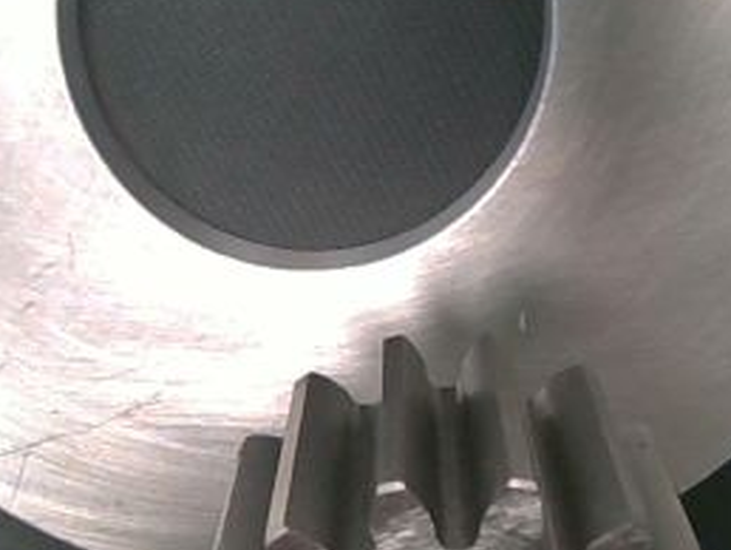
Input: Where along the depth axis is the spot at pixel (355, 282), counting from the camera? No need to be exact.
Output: 5 inches
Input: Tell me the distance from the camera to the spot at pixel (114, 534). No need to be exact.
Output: 5 inches
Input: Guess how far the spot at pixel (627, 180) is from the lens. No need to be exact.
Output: 5 inches
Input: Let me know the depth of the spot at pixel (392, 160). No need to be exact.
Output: 5 inches
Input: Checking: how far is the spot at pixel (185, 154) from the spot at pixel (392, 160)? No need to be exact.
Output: 1 inch
